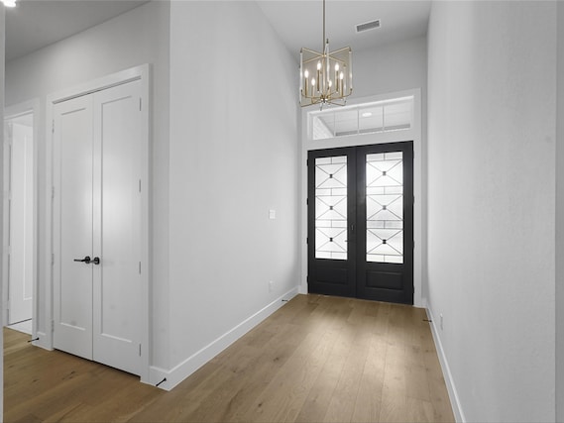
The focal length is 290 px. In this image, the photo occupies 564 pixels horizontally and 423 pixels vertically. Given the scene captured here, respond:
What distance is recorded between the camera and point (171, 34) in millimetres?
2186

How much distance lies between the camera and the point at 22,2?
94.3 inches

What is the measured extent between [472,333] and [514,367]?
1.99ft

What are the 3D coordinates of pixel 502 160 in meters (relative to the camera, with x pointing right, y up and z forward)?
(0.78, 0.18, 1.06)

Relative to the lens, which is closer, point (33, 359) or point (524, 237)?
point (524, 237)

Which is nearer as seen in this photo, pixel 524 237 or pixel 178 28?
pixel 524 237

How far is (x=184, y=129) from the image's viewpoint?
7.70 feet

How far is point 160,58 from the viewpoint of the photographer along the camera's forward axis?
222 cm

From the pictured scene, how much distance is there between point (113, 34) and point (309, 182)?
124 inches

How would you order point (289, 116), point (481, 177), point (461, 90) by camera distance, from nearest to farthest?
point (481, 177), point (461, 90), point (289, 116)

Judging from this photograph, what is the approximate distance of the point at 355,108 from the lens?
15.0 feet

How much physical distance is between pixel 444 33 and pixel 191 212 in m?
2.54

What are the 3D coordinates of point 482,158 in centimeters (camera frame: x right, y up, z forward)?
(89, 23, 132)

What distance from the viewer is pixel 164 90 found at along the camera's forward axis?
2.21 meters

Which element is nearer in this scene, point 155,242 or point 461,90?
point 461,90

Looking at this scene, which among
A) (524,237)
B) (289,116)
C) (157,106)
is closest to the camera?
(524,237)

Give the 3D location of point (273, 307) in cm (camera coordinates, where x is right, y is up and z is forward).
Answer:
(-12, -126, 387)

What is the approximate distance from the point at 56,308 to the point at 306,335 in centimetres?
250

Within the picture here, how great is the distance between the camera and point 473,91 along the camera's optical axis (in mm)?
1477

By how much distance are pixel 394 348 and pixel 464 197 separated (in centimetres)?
179

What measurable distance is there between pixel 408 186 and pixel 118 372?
401cm

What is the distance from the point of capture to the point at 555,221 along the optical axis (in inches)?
26.5

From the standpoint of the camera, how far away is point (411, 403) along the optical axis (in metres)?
2.00
